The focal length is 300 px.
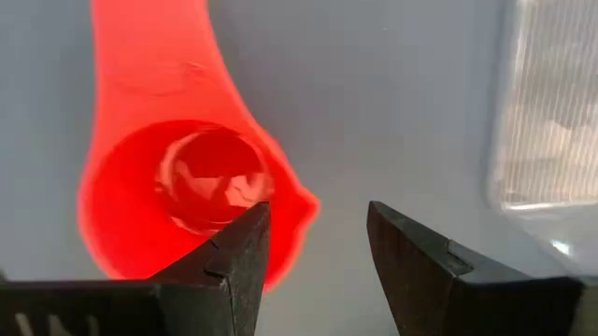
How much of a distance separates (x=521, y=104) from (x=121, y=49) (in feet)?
0.608

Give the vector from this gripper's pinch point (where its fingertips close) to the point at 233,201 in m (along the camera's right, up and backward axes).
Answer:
(-0.042, 0.003, -0.042)

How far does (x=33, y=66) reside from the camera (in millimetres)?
145

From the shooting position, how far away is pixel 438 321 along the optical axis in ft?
0.207

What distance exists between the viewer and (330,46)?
13.6 centimetres

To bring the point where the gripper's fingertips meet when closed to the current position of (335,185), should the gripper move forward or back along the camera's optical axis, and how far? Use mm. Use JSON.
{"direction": "forward", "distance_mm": 50}

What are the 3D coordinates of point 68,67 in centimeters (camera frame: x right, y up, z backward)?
(-11.0, 4.9, -14.4)

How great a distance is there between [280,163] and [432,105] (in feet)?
0.253

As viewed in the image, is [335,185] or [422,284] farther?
[335,185]

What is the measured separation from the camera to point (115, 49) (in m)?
0.134

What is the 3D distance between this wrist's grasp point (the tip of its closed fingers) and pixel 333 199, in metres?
0.053

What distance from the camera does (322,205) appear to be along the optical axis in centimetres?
16.3

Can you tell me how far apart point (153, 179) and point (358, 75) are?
108 millimetres

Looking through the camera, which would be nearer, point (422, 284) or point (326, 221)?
point (422, 284)

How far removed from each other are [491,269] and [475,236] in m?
0.121

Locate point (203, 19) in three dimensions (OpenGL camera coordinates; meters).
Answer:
(-0.042, 0.067, -0.134)

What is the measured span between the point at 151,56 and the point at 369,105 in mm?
102

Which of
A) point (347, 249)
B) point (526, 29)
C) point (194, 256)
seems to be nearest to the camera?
point (194, 256)

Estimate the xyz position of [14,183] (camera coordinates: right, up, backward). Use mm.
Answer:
(-156, -8, -166)

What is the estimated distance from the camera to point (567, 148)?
0.147m

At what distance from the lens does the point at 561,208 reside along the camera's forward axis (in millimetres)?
157

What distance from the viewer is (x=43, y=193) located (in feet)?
0.550

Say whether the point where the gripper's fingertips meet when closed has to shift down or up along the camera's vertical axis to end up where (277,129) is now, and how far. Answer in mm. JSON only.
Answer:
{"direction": "up", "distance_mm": 38}

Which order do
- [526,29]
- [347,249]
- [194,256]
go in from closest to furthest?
[194,256] < [526,29] < [347,249]

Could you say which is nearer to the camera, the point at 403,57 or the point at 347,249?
the point at 403,57

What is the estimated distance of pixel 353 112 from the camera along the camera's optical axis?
146 millimetres
